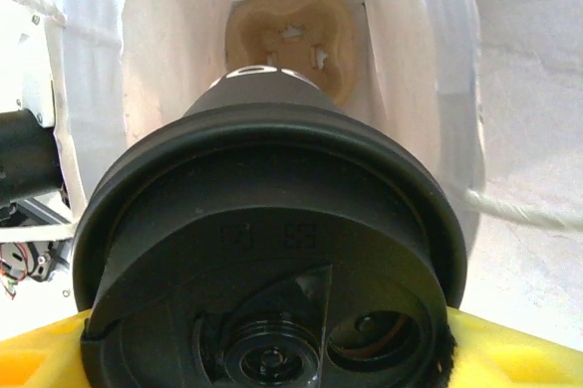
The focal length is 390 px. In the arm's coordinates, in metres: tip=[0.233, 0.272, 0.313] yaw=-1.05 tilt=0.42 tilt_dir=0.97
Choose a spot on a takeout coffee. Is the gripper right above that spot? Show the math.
Takeout coffee: pixel (264, 231)
Going straight down, the gripper lands at: (265, 329)
Gap right in the image: about 0.004 m
Gap up in the image: about 0.029 m
Image right, in the arm's axes = (cos(yaw), sin(yaw)) = (cos(-1.05), sin(-1.05)) = (0.498, -0.867)
Image up, in the arm's axes = (-sin(yaw), cos(yaw)) = (0.867, 0.498)
Move = gap right * image right + gap up * image up = 0.004 * (0.498, -0.867) + 0.029 * (0.867, 0.498) = (0.027, 0.011) m
Goal = tip + move = (0.233, 0.272) + (0.027, 0.011) = (0.260, 0.283) m
Length of the move = sqrt(0.027^2 + 0.011^2) = 0.029 m
Lined up (within 0.02 m)? 0.029 >= 0.02, so no
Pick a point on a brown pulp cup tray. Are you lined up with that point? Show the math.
Brown pulp cup tray: pixel (292, 37)
Going straight down, the gripper lands at: (265, 329)
Gap right in the image: about -0.027 m, ignoring height (the point only appears right of the landing spot because of the viewpoint)
Gap up in the image: about 0.147 m
Image right, in the arm's axes = (cos(yaw), sin(yaw)) = (cos(-1.05), sin(-1.05)) = (0.498, -0.867)
Image up, in the arm's axes = (-sin(yaw), cos(yaw)) = (0.867, 0.498)
Move = gap right * image right + gap up * image up = -0.027 * (0.498, -0.867) + 0.147 * (0.867, 0.498) = (0.114, 0.097) m
Goal = tip + move = (0.233, 0.272) + (0.114, 0.097) = (0.347, 0.369) m
Length of the move = sqrt(0.114^2 + 0.097^2) = 0.150 m
Lined up (within 0.02 m)? 0.150 >= 0.02, so no
